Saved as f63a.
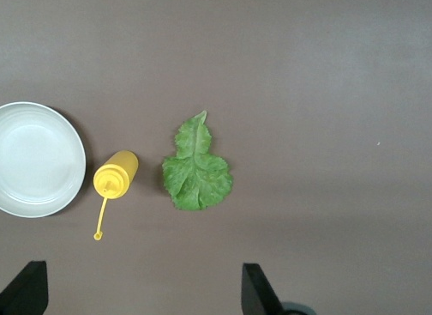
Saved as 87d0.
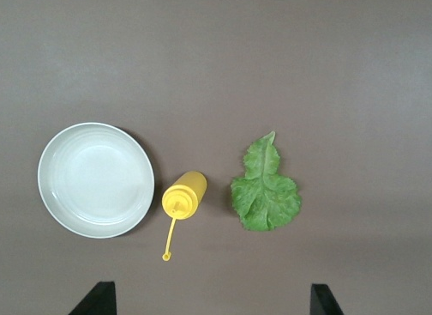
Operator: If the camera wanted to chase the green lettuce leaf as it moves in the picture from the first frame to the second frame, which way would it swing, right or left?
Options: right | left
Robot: right
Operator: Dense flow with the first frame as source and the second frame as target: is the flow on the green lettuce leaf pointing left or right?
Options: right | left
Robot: right
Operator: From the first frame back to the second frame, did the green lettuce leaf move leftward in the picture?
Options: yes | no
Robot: no
